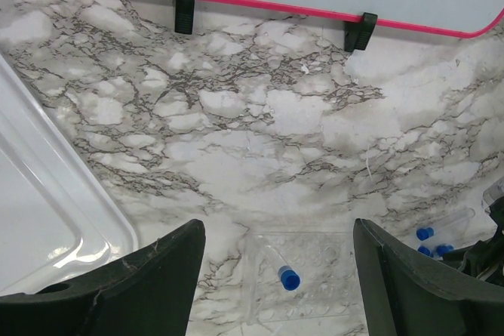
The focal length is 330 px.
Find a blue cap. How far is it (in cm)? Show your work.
Position in the image: (290, 278)
Endpoints: (279, 270), (296, 287)
Size in the image = √((296 - 279)² + (287 - 270)²) = 24 px
Physical size ≈ 1.8 cm
Depth = focal length · physical size / size in the image = 330 · 1.8 / 24 = 24.8 cm
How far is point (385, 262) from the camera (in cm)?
10.0
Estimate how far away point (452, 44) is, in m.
0.36
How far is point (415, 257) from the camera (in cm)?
9.7
